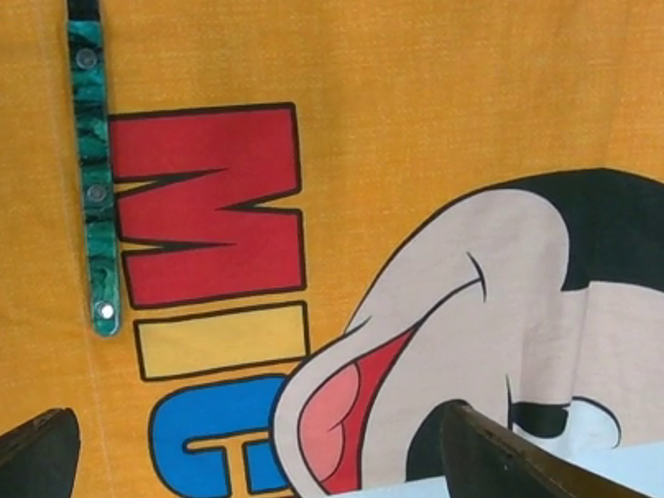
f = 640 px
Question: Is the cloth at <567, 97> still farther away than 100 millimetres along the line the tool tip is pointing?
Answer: Yes.

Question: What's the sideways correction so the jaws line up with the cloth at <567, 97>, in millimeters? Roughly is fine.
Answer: It comes to 127 millimetres right.

